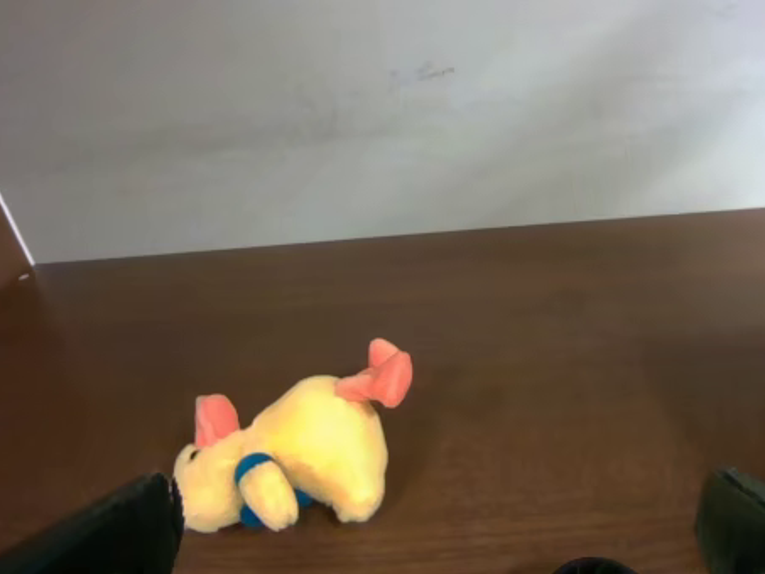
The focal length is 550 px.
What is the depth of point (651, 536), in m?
0.271
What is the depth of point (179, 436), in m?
0.372
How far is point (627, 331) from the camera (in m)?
0.423
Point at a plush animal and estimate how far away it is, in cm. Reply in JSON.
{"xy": [308, 456], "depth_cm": 28.8}
